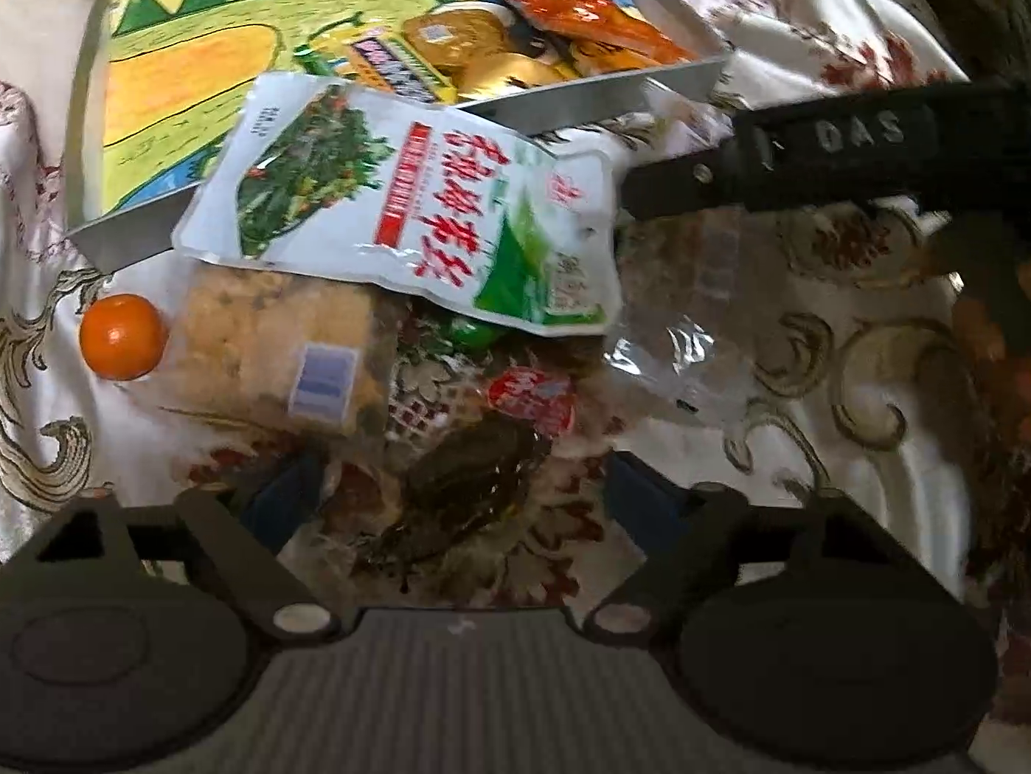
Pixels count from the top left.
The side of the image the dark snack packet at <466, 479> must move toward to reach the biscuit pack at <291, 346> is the left.
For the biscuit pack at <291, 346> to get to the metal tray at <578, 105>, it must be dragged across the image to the right.
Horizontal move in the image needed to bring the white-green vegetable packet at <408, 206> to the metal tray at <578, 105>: right.
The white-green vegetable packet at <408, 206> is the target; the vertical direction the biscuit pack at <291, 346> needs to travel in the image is up.
